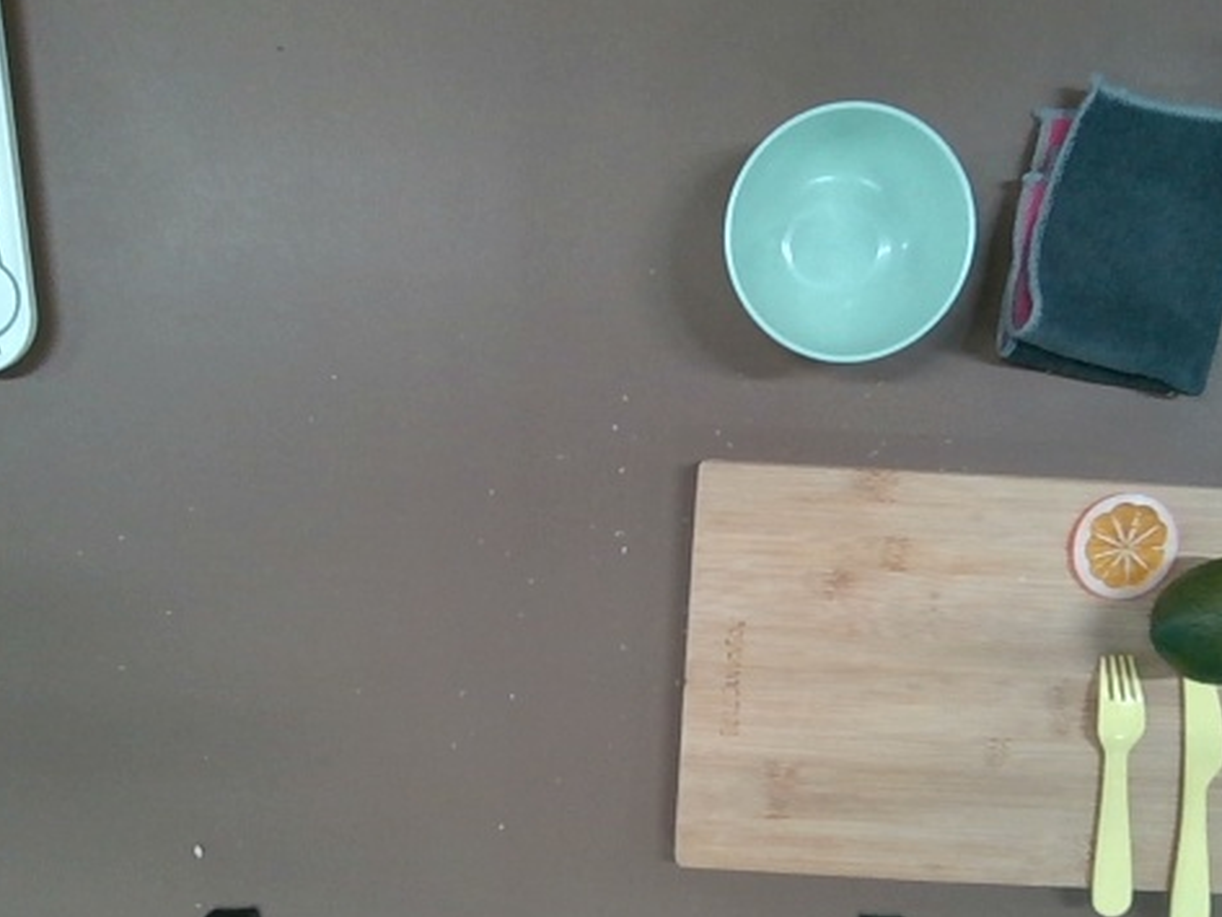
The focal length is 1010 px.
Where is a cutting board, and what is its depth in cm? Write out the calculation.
Pixel: (897, 635)
Endpoints: (977, 881), (1000, 477)
Size in pixels = √((1000 − 977)² + (881 − 477)²) = 405 px
Physical size ≈ 23.6 cm
Depth = focal length × physical size ÷ size in pixels = 1010 × 23.6 ÷ 405 = 58.9 cm
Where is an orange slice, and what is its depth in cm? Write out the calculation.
Pixel: (1127, 542)
Endpoints: (1123, 493), (1123, 597)
Size in pixels = 597 − 493 = 104 px
Physical size ≈ 5.6 cm
Depth = focal length × physical size ÷ size in pixels = 1010 × 5.6 ÷ 104 = 54.4 cm
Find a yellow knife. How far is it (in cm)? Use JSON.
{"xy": [1202, 705], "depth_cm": 55.3}
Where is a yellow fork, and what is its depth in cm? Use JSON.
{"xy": [1122, 718], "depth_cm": 55.1}
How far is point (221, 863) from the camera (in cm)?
61.2
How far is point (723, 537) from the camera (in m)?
0.549
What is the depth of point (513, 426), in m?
0.554
